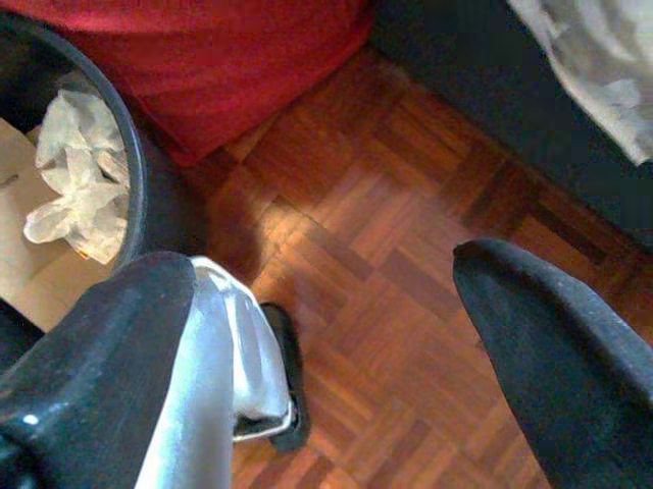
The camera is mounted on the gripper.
The camera is separated from the parquet floor near (x=408, y=337) by 0.574 metres.
Seen from the camera, the spot at (x=559, y=362) lies at a depth of 0.067 metres.
Measured point to point, the parquet floor near (x=408, y=337) and the spot at (x=158, y=82) are 0.438 metres apart.
